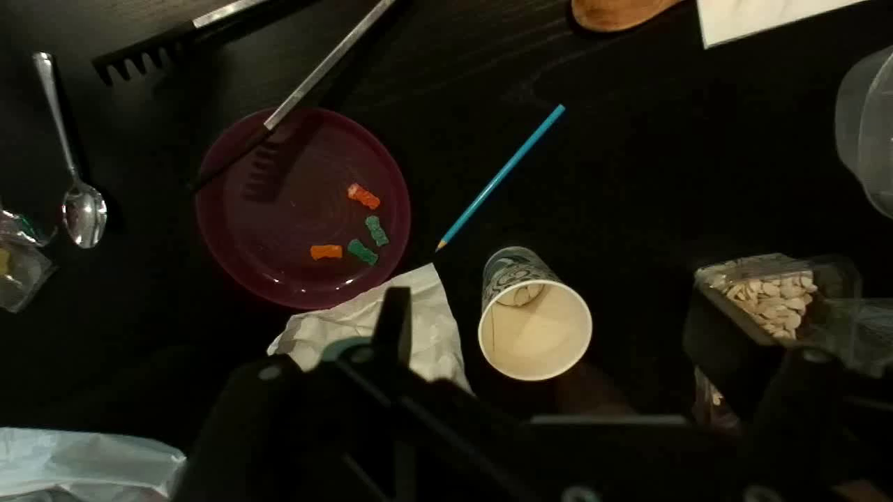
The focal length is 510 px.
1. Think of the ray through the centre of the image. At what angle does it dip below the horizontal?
70°
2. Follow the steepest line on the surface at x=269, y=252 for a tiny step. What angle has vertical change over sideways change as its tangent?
1°
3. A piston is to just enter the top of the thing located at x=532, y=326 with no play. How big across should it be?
8 cm
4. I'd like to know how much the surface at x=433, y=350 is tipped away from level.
21°
